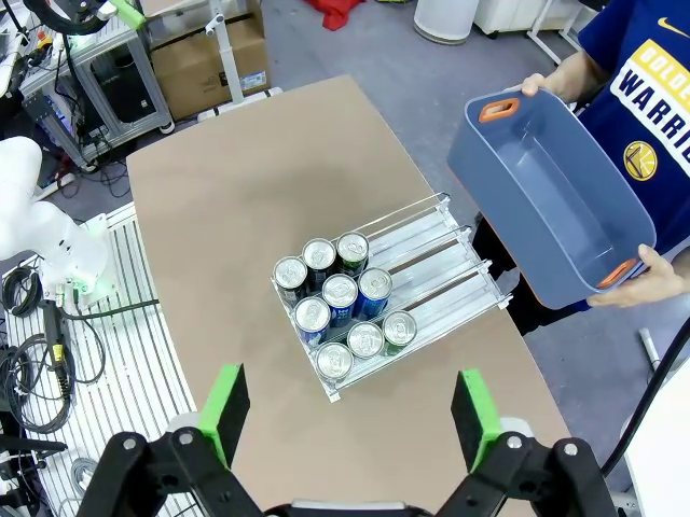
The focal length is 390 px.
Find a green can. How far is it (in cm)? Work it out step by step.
Position in the image: (399, 323)
Opposite edges: (398, 312), (401, 350)
Size in pixels = √((401 - 398)² + (350 - 312)²) = 38 px
Physical size ≈ 5.6 cm
Distance = focal length · physical size / size in pixels = 390 · 5.6 / 38 = 57.5 cm
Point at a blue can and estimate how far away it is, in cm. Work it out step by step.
Position in the image: (374, 280)
Opposite edges: (360, 292), (388, 296)
Size in pixels = √((388 - 360)² + (296 - 292)²) = 28 px
Physical size ≈ 4.2 cm
Distance = focal length · physical size / size in pixels = 390 · 4.2 / 28 = 58.5 cm
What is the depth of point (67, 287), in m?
0.757
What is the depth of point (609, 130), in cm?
47.9
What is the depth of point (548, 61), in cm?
223.8
